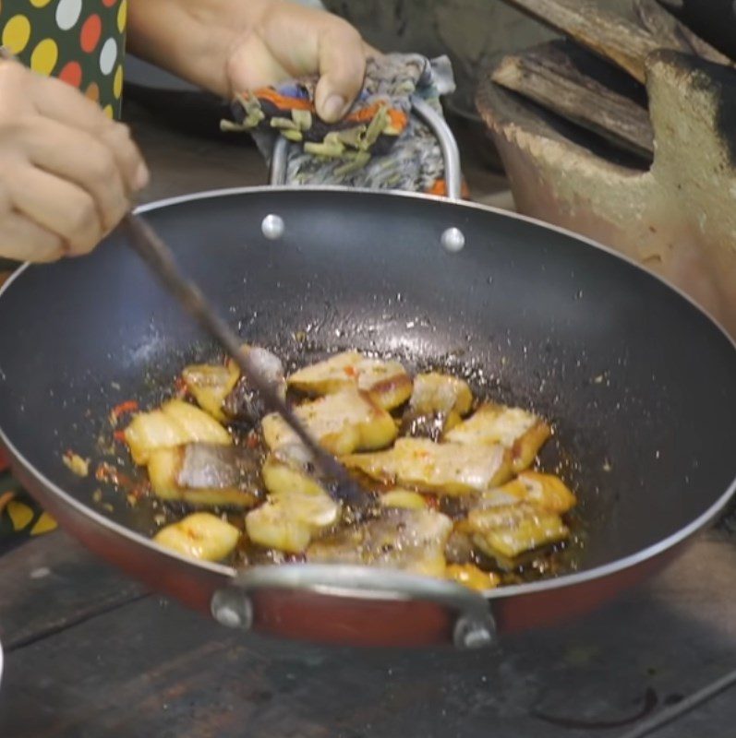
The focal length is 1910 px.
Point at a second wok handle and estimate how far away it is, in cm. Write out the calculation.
Location: (355, 591)
Edge pixels: (217, 591), (488, 608)
Span in pixels = √((488 − 217)² + (608 − 591)²) = 272 px
Actual span ≈ 12.0 cm
Depth = focal length × actual span ÷ span in pixels = 1910 × 12.0 ÷ 272 = 84.3 cm
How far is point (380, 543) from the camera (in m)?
0.965
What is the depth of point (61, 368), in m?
1.071
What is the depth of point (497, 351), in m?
1.152
